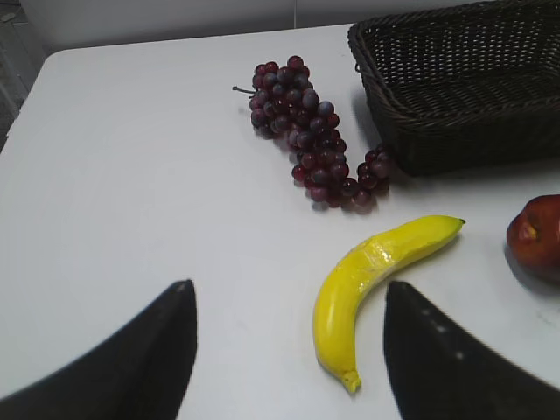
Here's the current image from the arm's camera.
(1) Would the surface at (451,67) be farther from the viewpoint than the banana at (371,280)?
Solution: Yes.
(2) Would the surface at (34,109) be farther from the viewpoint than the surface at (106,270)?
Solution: Yes.
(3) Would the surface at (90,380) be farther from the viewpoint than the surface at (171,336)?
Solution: No.
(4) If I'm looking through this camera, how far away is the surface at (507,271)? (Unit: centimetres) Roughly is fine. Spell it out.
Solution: Forty centimetres.
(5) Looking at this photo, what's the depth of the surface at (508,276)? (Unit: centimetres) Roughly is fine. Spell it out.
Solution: Thirty-nine centimetres.
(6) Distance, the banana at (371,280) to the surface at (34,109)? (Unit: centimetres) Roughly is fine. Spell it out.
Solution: Fifty centimetres.
